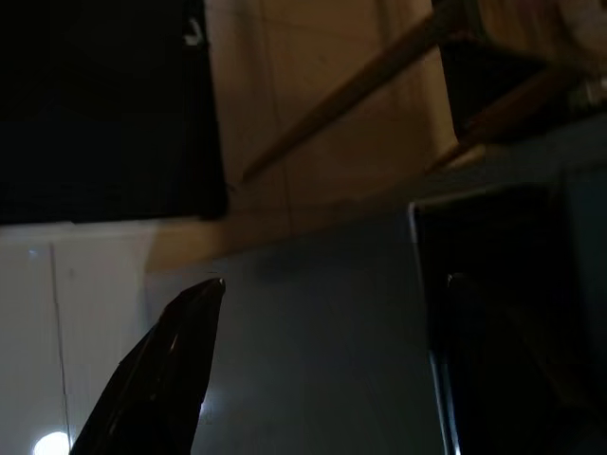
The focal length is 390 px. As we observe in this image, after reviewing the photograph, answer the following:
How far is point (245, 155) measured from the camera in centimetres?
96.7

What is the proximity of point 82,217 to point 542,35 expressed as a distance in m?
0.840

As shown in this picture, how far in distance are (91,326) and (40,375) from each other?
0.385 feet

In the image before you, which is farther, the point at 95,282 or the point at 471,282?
the point at 95,282

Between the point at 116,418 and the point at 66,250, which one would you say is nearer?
the point at 116,418

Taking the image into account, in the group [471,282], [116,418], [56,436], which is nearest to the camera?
[116,418]

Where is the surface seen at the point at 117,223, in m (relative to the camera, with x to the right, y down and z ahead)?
(-0.402, 0.001, 0.824)

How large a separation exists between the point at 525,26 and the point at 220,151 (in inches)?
27.22

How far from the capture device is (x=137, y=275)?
82.7 cm

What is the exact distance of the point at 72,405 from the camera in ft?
2.440

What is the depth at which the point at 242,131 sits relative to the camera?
0.972 metres

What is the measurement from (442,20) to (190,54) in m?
0.676

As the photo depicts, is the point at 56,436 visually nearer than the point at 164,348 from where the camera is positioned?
No

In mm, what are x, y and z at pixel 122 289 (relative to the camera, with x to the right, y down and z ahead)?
(-384, 142, 811)

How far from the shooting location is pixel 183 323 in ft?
0.274

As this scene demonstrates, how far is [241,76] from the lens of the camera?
3.246 ft

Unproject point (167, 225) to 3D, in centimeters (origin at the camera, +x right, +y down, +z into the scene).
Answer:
(-30.9, 0.6, 86.8)

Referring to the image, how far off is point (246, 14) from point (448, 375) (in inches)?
43.57

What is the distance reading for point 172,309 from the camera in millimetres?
87

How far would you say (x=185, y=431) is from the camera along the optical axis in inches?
3.11

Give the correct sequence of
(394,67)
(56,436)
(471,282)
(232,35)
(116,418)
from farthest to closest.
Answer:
1. (232,35)
2. (56,436)
3. (394,67)
4. (471,282)
5. (116,418)

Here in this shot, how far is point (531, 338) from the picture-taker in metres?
0.074

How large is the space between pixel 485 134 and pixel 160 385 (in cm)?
111.9
